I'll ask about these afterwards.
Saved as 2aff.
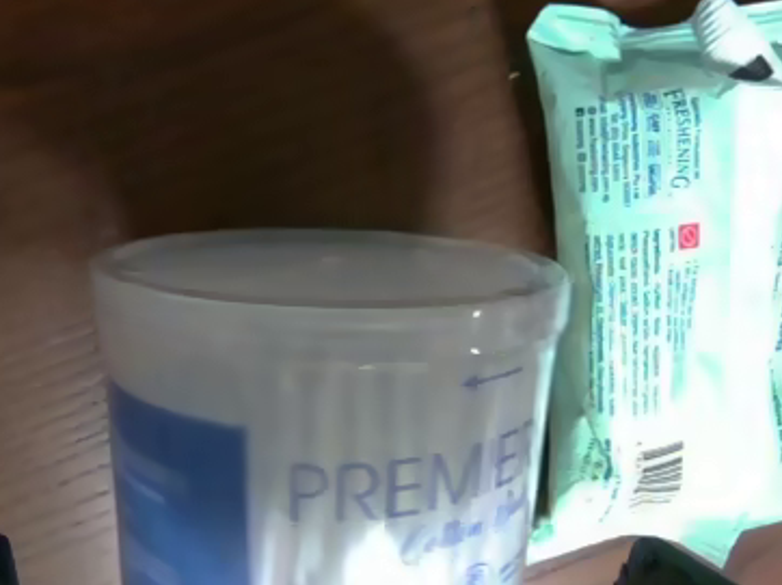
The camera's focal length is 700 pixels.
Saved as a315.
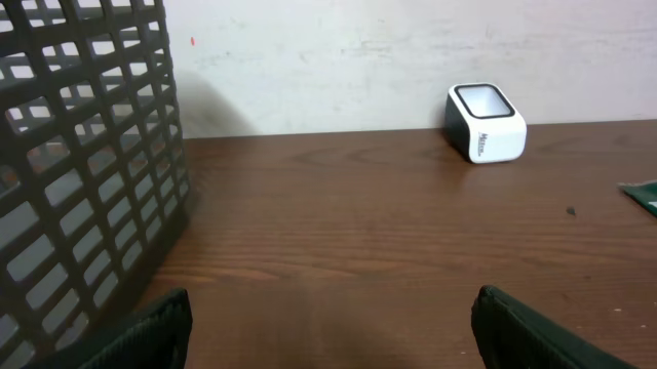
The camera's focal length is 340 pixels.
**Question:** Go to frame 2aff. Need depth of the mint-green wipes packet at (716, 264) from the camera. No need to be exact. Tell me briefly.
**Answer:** Looks like 144 mm.

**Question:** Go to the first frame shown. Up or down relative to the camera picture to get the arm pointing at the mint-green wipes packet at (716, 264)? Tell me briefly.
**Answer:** Camera frame says up.

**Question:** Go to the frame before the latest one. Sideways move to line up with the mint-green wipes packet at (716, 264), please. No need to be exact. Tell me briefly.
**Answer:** Looks like 82 mm to the right.

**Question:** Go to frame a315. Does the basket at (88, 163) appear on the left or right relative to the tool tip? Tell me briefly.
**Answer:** The answer is left.

